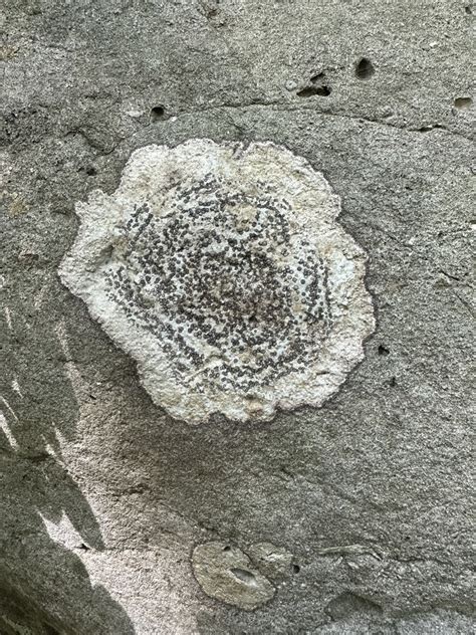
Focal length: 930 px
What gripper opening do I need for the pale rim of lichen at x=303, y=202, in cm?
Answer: Roughly 8.0 centimetres.
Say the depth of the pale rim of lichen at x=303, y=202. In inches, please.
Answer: Looks like 9.2 inches.
